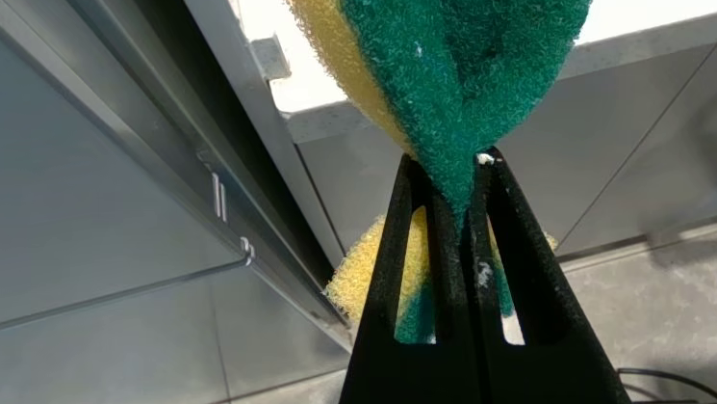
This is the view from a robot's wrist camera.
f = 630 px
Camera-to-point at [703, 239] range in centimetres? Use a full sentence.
The range from the camera to the point at [703, 239] is 110.2 centimeters.
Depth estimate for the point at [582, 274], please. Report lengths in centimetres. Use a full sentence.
From the look of it, the point at [582, 274] is 111.2 centimeters from the camera.
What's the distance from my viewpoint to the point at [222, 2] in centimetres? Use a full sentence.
The camera sees the point at [222, 2] at a depth of 27.8 centimeters.
